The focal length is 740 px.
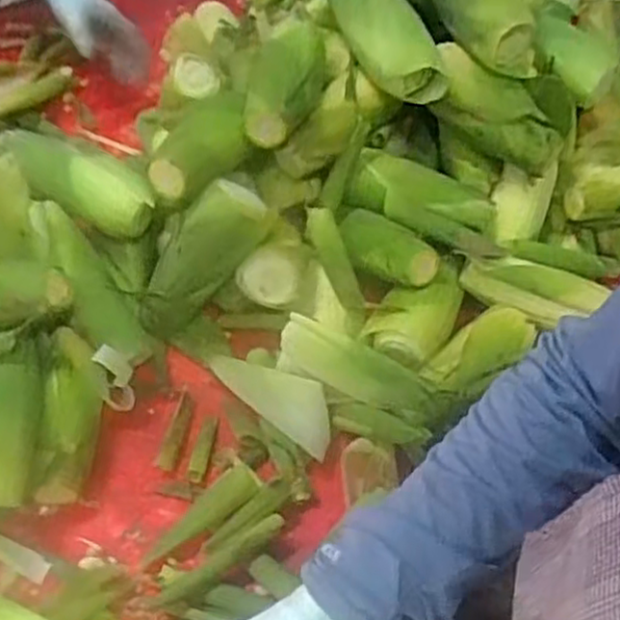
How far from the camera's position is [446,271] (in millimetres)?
826

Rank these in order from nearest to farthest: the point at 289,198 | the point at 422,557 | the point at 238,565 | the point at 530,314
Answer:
the point at 422,557 < the point at 238,565 < the point at 530,314 < the point at 289,198

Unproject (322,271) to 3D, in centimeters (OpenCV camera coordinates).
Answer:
(1.4, -4.1, 85.1)

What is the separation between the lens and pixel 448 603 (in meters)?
0.390

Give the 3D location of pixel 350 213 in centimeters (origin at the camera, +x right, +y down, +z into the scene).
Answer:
(4.9, -11.0, 89.8)

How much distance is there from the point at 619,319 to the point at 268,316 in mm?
520

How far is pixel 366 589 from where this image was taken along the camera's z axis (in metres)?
0.361

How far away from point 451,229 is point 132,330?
14.35 inches

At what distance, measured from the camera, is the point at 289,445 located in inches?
28.91

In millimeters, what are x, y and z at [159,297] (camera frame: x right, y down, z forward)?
(-162, -10, 818)

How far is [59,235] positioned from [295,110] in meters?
0.280

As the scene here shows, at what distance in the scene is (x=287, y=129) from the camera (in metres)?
0.835

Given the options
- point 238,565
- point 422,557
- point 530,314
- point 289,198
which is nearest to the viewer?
point 422,557

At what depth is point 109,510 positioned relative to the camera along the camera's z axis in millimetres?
725

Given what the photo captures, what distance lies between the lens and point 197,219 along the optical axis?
2.575ft

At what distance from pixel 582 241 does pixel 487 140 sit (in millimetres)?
158

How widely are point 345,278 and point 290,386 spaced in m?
0.140

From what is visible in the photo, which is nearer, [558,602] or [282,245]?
[558,602]

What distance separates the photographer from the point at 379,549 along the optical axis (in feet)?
1.208

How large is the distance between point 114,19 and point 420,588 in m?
0.898

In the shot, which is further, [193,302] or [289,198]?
[289,198]

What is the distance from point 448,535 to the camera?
0.381 metres

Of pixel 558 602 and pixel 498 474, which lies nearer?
pixel 558 602
